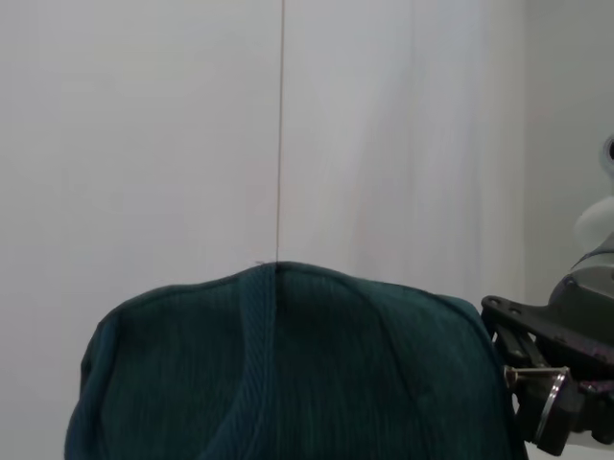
### I'm wondering how far point <380, 108> is from point <24, 265>. (in inches) Number only.
24.1

### Quick one: depth of point <200, 107> (inches)? Number only.
23.3

### Work out how far point <24, 265> is from the camera's viewpoint. (in inches) Number only.
17.4

### Distance of point <227, 72> from the lens (inches)? Number only.
24.7

### So how far away from us is point <380, 108> in this picture (inches)? Number only.
35.7

